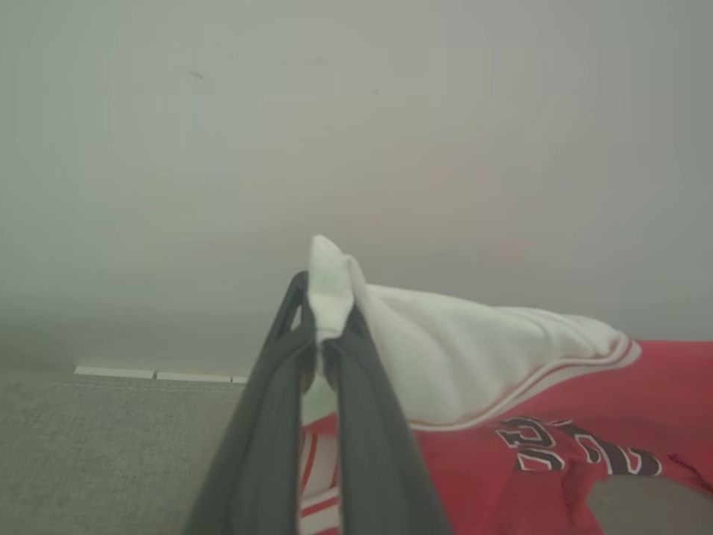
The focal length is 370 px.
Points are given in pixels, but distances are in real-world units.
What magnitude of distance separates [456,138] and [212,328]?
29.5 centimetres

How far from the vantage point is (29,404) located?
8.22 inches

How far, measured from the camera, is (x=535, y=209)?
1.041ft

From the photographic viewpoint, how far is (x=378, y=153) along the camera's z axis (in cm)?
27.5

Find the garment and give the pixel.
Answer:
(601, 416)

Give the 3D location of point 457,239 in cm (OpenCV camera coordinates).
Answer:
(8.9, -2.6, 33.0)

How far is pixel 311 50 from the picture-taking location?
0.228 meters

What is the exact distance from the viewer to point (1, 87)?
22.2 centimetres

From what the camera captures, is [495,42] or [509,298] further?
[509,298]

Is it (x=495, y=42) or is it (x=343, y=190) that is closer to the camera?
(x=495, y=42)

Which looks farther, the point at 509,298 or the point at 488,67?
the point at 509,298

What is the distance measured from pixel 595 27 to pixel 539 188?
0.376 feet

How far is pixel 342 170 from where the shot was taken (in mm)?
281

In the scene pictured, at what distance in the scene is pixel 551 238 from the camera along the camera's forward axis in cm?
33.7

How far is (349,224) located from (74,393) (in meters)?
0.230

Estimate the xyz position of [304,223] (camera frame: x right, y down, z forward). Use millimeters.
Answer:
(-44, -38, 307)

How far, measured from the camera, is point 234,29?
21.6cm

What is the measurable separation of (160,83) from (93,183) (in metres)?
0.104
